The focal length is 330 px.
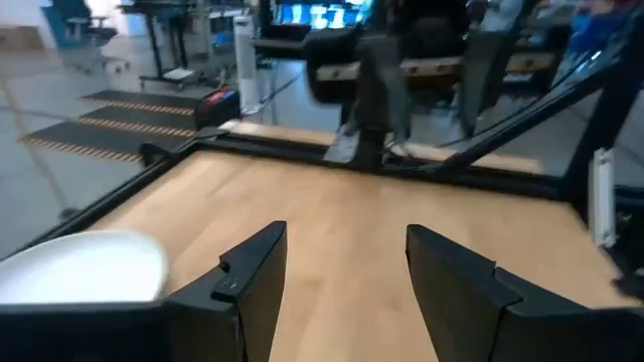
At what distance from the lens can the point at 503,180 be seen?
1.976ft

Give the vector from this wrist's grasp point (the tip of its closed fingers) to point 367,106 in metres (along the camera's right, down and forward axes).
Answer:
(0.023, -0.079, 0.142)

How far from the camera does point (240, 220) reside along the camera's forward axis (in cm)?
50.0

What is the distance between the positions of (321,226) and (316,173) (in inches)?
6.57

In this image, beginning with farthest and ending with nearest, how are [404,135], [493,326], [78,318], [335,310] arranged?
[335,310] → [404,135] → [493,326] → [78,318]

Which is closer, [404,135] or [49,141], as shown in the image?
[404,135]

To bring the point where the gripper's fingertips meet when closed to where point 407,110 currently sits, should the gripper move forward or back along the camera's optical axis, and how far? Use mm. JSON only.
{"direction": "forward", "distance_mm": 104}

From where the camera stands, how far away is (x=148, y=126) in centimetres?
306.2

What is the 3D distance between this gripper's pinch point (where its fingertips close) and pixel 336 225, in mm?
390

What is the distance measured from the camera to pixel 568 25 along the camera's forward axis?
0.212m

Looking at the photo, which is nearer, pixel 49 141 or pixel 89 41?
pixel 49 141

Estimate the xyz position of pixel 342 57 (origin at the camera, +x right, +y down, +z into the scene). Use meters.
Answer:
(0.014, -0.100, 0.256)

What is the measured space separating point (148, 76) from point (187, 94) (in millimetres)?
845

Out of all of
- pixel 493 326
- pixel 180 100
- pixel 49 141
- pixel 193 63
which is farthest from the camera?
pixel 193 63

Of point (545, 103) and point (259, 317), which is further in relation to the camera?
point (545, 103)

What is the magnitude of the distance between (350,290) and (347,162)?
30.4 cm

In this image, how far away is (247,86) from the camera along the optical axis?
127.72 inches

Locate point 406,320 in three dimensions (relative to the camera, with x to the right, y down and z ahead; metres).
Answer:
(0.089, 0.150, 0.357)

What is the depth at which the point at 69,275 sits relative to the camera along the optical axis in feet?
1.258

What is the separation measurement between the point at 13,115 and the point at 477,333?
4.451 meters

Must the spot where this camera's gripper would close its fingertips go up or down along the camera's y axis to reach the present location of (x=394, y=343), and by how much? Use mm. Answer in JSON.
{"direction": "down", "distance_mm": 145}

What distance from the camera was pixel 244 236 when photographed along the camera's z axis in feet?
1.540

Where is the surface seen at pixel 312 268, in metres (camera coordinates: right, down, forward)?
(-0.016, 0.109, 0.419)

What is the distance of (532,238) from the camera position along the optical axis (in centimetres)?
48.6

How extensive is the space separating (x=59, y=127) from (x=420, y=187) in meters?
3.585

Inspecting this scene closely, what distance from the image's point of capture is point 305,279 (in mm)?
405

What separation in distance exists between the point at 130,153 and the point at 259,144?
7.623 feet
